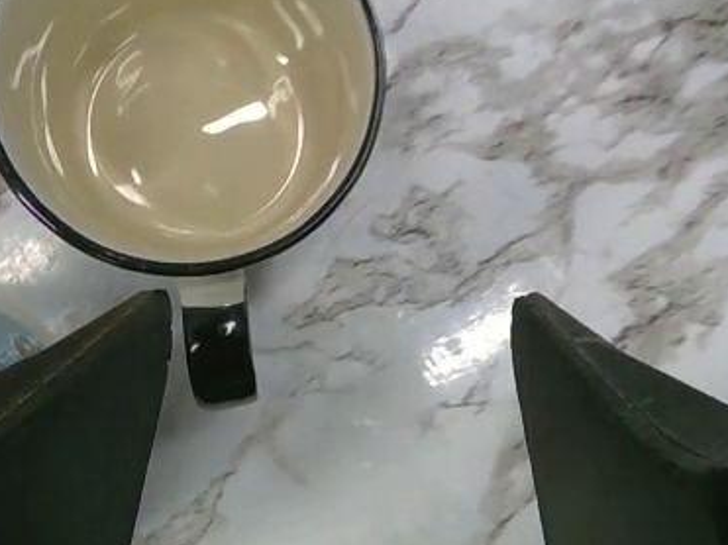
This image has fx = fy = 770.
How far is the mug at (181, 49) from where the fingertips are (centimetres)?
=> 13.9 cm.
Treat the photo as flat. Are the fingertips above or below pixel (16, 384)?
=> Above.
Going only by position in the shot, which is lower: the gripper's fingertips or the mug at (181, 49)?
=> The gripper's fingertips.
